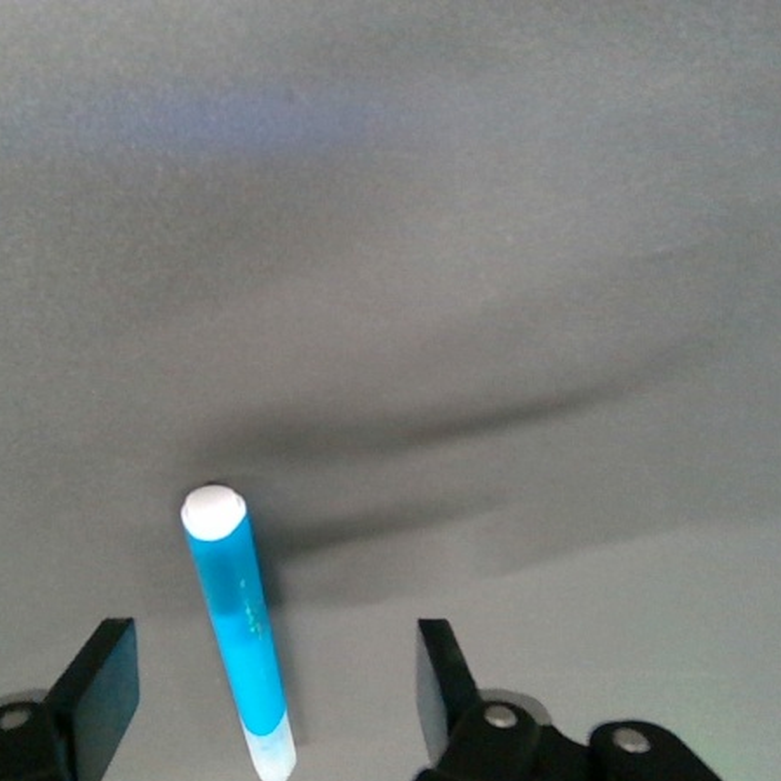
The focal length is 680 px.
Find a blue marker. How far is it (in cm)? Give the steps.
Location: (235, 627)
Edge pixels: (217, 642), (271, 628)
Size in the image = √((271 - 217)² + (642 - 628)²) = 56 px
Physical size ≈ 1.5 cm
Distance = focal length × physical size / size in the image = 680 × 1.5 / 56 = 18.2 cm
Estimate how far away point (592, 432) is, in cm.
15.5
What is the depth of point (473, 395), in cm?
14.8
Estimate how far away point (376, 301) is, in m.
0.134
